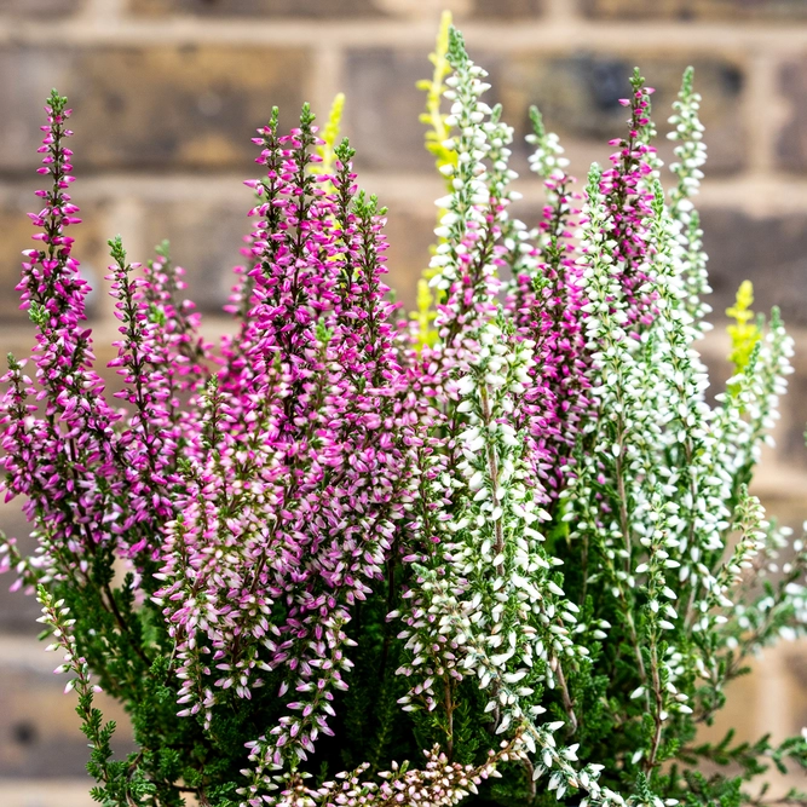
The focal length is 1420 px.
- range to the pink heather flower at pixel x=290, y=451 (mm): 427
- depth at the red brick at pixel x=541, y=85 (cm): 80.2
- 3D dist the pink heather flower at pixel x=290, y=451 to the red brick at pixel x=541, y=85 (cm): 43.7
